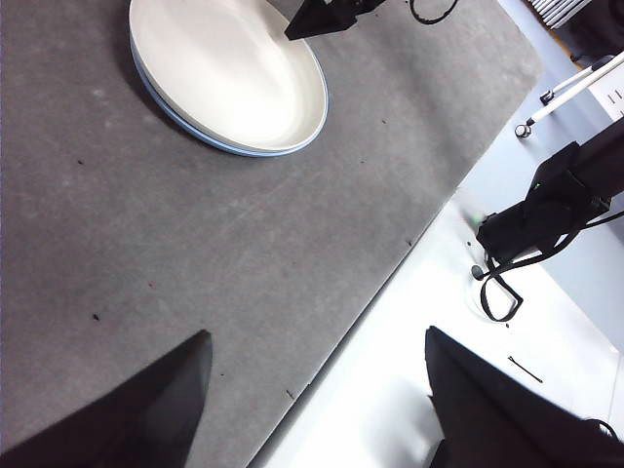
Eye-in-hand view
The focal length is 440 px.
(1) Estimate how far from the lens the spot at [91, 384] is. (Unit: inches)
Solution: 11.6in.
(2) I'd like to know the distance between the plates near [229, 73] and the spot at [316, 219]. (Unit: inches)
Solution: 6.8in.
(3) At what distance from the camera does the plates near [229, 73] appear? (Unit: inches)
Solution: 17.6in.
(4) At what distance from the camera does the spot at [316, 219] appear? (Unit: inches)
Solution: 17.5in.
(5) Depth to the spot at [6, 19], please. (Unit: inches)
Solution: 13.9in.
(6) Say the depth of the spot at [39, 188]. (Unit: inches)
Solution: 12.6in.
